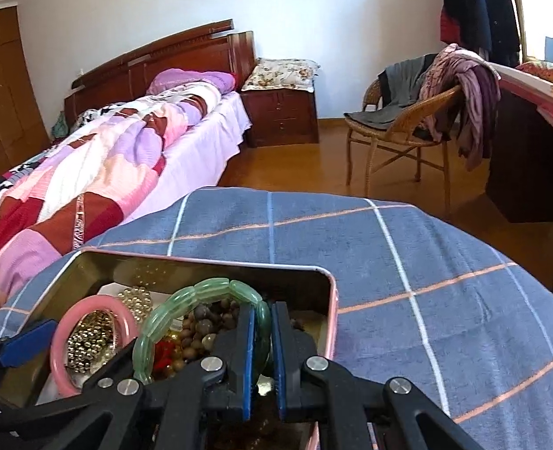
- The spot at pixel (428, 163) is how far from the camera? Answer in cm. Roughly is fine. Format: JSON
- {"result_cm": 103}
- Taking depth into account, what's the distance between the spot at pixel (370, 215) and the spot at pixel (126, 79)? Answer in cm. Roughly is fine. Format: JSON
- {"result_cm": 247}
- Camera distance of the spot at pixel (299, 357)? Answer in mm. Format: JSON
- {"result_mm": 82}
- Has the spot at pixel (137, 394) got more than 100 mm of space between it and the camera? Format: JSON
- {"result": false}
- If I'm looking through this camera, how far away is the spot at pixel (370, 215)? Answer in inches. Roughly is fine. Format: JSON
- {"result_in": 8}
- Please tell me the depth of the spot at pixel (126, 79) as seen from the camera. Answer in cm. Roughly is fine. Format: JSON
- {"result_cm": 184}
